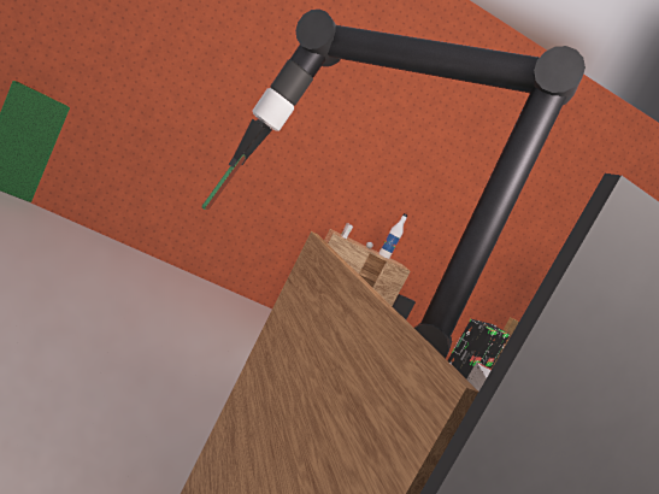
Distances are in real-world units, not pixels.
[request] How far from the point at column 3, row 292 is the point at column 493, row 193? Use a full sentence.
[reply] The distance separating the point at column 493, row 193 and the point at column 3, row 292 is roughly 1990 mm.
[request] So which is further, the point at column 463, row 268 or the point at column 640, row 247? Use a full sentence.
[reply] Depth comparison of the point at column 463, row 268 and the point at column 640, row 247: the farther is the point at column 463, row 268.
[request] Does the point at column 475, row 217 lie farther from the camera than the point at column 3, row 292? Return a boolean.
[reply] false
